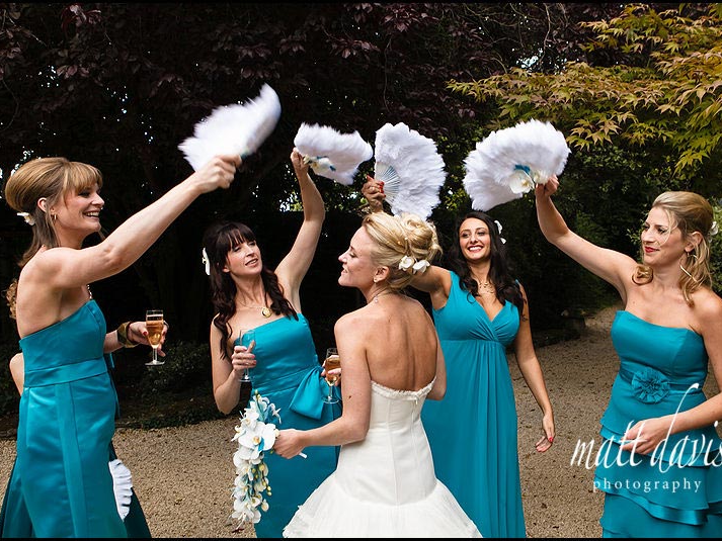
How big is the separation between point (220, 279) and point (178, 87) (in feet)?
10.5

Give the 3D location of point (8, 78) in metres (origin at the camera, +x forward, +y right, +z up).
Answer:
(6.76, -3.50, 1.91)

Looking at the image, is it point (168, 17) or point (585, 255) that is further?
point (168, 17)

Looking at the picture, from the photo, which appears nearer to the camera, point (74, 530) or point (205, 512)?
point (74, 530)

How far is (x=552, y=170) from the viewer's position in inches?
129

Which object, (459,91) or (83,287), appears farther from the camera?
(459,91)

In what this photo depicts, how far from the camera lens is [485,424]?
12.1ft

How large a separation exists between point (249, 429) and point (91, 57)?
4975 mm

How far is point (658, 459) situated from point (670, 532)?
296 millimetres

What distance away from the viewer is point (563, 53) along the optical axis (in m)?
9.02

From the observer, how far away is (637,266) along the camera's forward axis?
3.11 meters

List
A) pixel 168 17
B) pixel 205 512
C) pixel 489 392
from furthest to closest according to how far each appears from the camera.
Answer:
1. pixel 168 17
2. pixel 205 512
3. pixel 489 392

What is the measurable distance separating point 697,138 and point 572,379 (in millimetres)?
5744

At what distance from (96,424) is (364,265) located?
132cm

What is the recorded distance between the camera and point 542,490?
5615 mm

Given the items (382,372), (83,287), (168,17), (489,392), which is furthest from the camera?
(168,17)

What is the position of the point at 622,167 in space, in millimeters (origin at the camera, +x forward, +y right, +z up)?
(12777, 4963, 1962)

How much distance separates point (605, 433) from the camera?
10.1 ft

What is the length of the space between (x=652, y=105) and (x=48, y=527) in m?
4.93

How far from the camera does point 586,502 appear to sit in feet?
17.5

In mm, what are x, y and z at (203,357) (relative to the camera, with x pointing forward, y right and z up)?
(8987, -2094, -1155)

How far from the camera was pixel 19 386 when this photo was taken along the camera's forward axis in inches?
155

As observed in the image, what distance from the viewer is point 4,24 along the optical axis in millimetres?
6314
